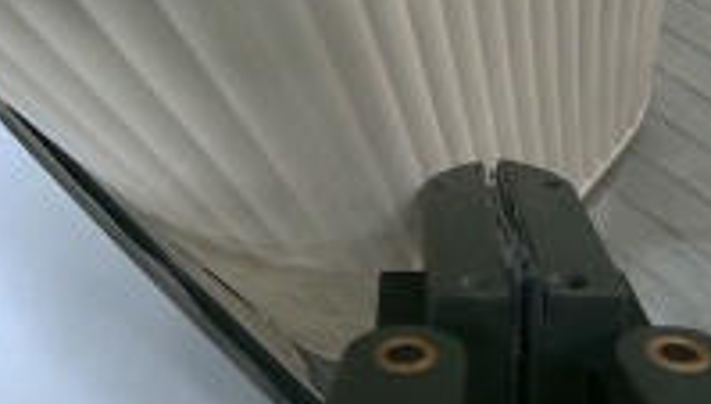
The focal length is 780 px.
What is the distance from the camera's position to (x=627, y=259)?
0.15 metres

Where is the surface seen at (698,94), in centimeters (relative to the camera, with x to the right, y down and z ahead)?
(7.6, -2.4, 16.5)

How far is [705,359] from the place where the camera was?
6.7 centimetres

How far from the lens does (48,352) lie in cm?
17.5

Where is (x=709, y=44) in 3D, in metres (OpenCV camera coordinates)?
(0.081, -0.036, 0.169)

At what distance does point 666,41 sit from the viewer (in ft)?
0.56

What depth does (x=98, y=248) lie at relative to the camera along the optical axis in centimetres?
18.3

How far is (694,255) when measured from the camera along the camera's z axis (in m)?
0.15

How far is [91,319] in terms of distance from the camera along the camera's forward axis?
0.18 metres

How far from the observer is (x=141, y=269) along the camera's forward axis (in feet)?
0.58

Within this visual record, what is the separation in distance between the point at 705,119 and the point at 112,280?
0.444 feet

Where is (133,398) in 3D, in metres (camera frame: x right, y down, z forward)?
(-0.045, 0.041, 0.166)

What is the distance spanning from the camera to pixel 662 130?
164mm
